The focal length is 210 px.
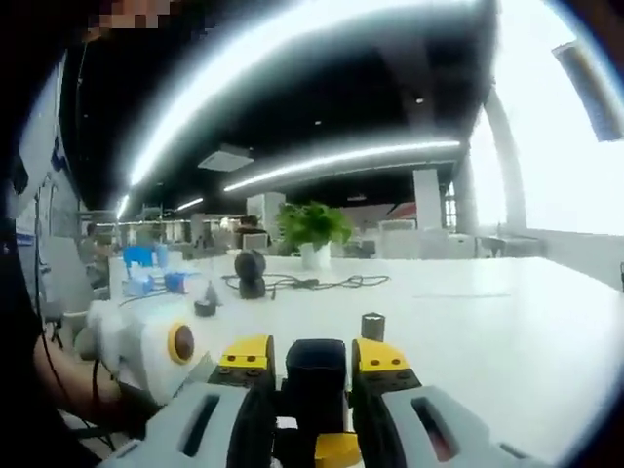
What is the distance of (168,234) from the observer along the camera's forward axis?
413.4 cm

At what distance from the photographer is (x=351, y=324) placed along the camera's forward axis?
380mm

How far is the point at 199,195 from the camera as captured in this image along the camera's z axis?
15.304 ft

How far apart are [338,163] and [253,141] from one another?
1.920m

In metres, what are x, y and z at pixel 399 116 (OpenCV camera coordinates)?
(1.173, -1.881, 2.567)

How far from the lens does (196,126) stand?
229.8cm

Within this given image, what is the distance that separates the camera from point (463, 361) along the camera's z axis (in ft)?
0.654

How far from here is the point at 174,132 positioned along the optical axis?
2230mm

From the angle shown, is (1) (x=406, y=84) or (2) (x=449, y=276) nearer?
(2) (x=449, y=276)

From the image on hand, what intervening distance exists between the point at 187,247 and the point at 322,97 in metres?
4.526

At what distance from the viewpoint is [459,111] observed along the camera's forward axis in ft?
7.044

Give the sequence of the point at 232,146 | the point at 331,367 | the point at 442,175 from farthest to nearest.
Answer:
the point at 442,175 > the point at 232,146 > the point at 331,367

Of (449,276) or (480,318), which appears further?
(449,276)

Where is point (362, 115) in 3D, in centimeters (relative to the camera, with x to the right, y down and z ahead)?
(59.5, -184.8, 261.5)

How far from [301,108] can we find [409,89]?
1.466 meters

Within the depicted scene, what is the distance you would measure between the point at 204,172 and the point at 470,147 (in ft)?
18.041

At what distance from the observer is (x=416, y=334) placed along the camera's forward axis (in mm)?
303

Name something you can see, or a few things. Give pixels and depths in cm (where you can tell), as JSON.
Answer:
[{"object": "black cable", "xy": [312, 283]}, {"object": "potted plant", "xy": [314, 230], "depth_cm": 88.0}, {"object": "slim dark cylinder", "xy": [373, 325], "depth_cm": 22.0}]
